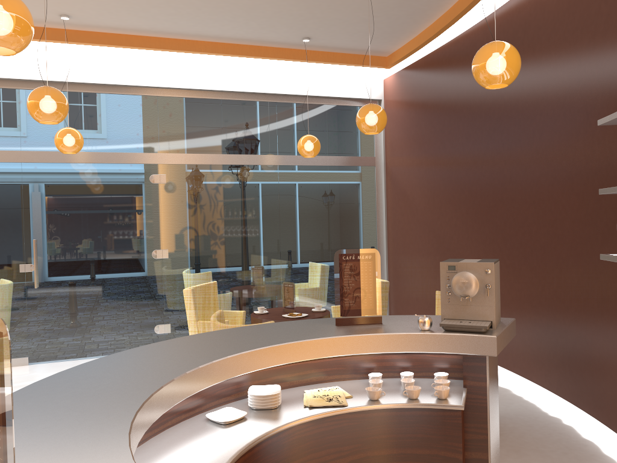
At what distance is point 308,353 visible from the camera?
8.46 ft

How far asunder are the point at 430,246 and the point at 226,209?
9.20ft

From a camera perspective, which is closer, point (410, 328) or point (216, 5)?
point (410, 328)

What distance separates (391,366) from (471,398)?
0.43m

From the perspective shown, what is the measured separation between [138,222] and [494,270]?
5.38 m

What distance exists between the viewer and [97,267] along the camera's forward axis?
686 centimetres

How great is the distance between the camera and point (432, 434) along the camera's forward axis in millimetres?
2463

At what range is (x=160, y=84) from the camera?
7.02 m

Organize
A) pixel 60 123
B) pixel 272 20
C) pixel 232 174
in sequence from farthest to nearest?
1. pixel 232 174
2. pixel 60 123
3. pixel 272 20

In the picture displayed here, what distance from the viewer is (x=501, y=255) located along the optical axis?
18.1 feet

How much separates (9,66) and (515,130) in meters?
5.84

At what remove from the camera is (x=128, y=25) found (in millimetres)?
6183

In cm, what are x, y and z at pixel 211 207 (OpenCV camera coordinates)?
(-133, -33, 734)

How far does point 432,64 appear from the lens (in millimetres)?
6798

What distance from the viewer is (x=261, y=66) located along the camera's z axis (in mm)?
7467

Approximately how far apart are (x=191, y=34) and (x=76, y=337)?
4052 mm

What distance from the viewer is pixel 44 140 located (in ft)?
21.8

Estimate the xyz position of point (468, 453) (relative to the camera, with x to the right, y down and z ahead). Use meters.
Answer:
(0.80, 1.11, 2.67)

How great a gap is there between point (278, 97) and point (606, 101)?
4.69 metres

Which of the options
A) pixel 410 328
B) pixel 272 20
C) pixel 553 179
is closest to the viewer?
pixel 410 328

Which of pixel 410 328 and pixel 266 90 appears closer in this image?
pixel 410 328

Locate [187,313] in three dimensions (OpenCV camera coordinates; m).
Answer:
(-1.29, 0.88, 5.68)

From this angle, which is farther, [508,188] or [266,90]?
[266,90]
